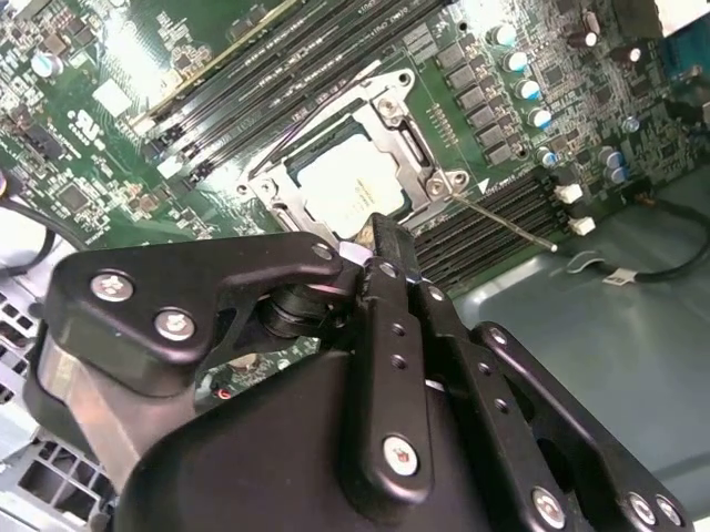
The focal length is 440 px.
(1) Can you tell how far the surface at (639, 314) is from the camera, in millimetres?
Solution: 188 millimetres
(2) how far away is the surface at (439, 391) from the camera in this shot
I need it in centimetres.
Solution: 9.3 centimetres
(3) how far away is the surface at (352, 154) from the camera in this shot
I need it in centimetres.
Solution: 21.0 centimetres
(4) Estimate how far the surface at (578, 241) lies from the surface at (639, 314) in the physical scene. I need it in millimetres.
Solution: 62 millimetres
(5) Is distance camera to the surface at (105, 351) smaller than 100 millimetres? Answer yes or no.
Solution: yes
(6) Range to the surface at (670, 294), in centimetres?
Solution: 18.5 centimetres
